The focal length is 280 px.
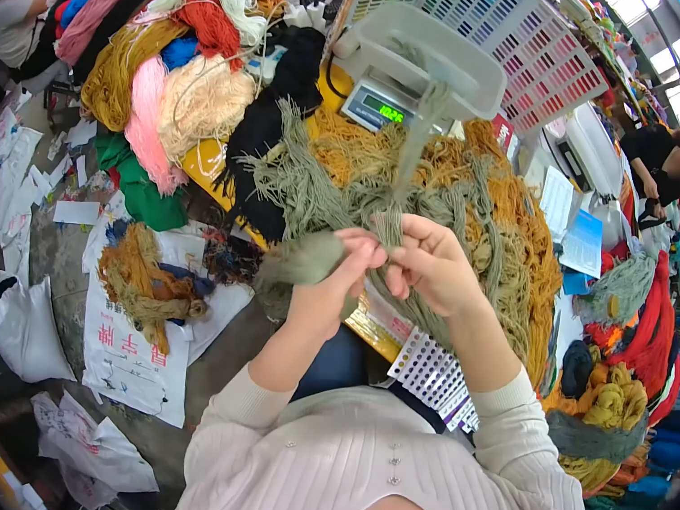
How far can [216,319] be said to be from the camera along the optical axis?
3.047ft

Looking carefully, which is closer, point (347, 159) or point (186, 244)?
point (347, 159)

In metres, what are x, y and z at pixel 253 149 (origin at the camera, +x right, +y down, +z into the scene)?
(-0.133, -0.161, 0.389)

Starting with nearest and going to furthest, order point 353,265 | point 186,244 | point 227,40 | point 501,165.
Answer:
point 353,265, point 227,40, point 501,165, point 186,244

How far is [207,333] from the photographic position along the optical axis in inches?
35.99

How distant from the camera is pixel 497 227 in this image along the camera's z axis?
0.41m

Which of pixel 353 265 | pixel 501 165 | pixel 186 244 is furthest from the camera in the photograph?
pixel 186 244

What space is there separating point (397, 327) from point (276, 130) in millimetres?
386

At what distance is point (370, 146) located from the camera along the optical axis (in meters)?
0.42

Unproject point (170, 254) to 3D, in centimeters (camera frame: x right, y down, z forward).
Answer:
(-63.3, 0.1, 89.3)

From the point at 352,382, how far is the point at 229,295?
0.63 m

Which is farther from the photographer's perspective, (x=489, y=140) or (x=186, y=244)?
(x=186, y=244)

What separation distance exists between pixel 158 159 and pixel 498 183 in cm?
61.0

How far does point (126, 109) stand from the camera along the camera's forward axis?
0.926 feet

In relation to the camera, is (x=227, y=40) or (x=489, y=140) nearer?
(x=227, y=40)

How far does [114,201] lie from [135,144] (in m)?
0.79

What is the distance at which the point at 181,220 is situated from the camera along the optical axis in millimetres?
676

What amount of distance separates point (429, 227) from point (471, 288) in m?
0.07

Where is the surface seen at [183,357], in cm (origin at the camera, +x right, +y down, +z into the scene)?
(-58.9, 39.2, 87.6)

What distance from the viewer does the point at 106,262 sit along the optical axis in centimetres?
83.5

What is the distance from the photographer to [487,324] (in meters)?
0.24

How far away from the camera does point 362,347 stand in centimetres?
52.1

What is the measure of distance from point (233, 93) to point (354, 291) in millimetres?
379
